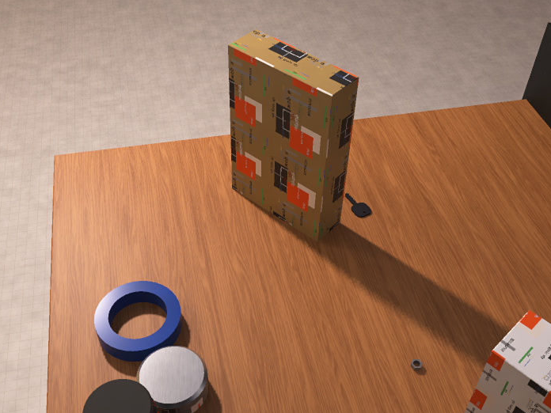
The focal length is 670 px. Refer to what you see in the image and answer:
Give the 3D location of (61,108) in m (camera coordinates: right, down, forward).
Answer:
(-0.852, -0.389, 2.638)

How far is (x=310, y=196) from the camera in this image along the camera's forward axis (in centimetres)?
95.0

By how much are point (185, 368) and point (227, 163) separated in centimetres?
41.8

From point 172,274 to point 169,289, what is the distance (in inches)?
2.09

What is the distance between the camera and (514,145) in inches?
46.19

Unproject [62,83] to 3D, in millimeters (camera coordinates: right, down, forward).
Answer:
(-886, -513, 2762)

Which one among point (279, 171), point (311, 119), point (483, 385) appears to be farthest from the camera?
point (279, 171)

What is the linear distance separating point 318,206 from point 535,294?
0.325 meters

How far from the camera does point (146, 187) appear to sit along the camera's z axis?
1077 mm

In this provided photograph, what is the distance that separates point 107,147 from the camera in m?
2.474

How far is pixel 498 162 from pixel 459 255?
238 mm

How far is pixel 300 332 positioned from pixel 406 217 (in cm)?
27.5

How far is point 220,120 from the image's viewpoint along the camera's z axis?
8.547ft

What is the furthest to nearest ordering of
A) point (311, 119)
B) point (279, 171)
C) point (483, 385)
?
point (279, 171) > point (311, 119) > point (483, 385)

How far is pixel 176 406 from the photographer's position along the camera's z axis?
76.9 cm

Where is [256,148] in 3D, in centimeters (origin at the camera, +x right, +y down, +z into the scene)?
(-2.7, -8.5, 97.5)

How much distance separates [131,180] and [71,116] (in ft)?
5.404

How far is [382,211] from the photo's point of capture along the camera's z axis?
1.050m

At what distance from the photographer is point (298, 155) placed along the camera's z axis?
91.9 cm

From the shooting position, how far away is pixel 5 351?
1.840m

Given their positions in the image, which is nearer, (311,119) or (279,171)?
(311,119)

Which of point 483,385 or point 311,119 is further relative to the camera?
point 311,119
